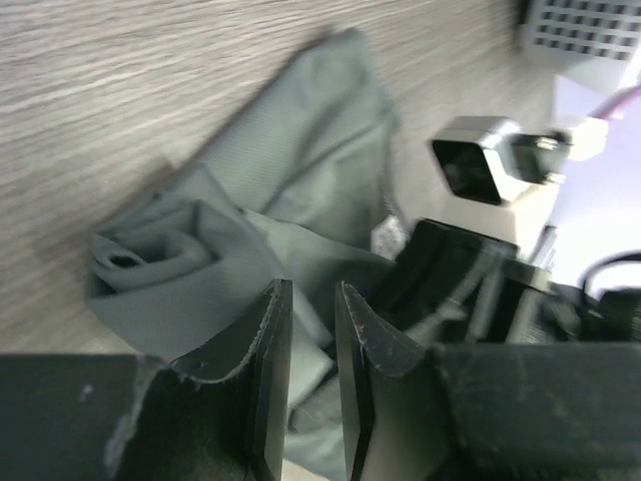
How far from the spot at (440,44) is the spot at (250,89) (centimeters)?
17.6 centimeters
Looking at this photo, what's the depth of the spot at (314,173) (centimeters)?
20.2 centimeters
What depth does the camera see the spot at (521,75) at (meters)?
0.413 meters
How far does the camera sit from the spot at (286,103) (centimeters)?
18.4 centimeters
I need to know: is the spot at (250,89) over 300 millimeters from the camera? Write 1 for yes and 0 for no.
0
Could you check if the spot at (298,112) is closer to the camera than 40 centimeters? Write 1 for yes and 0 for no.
1
